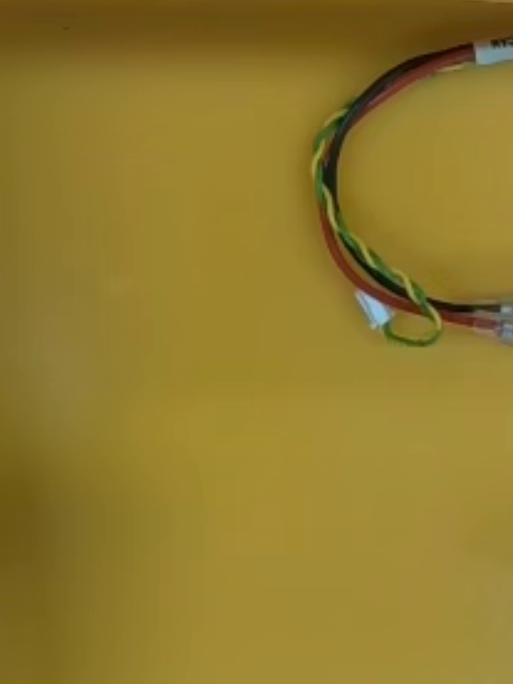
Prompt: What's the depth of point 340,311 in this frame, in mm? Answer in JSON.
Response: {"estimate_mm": 203}

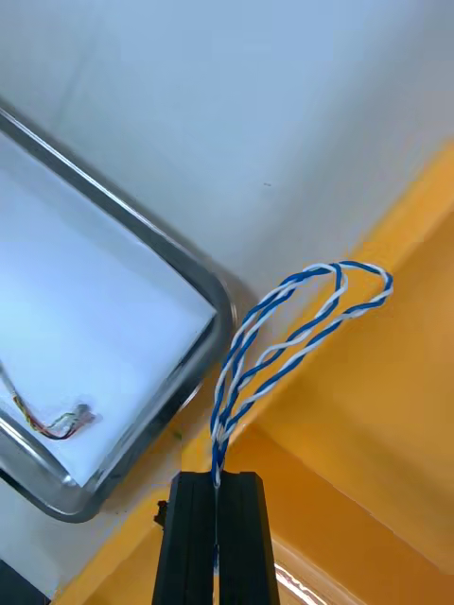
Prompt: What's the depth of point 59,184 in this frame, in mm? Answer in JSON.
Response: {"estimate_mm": 255}

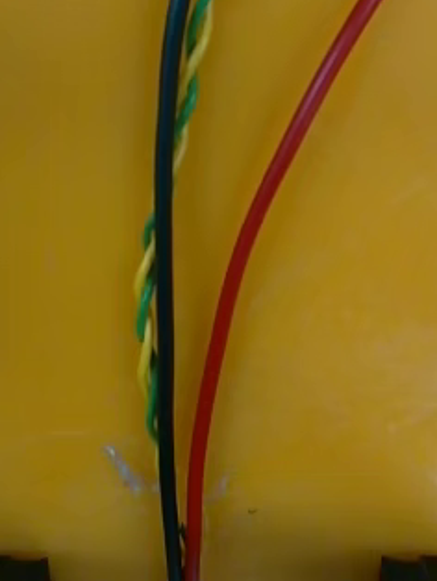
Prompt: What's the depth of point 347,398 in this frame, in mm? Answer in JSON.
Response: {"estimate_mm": 91}

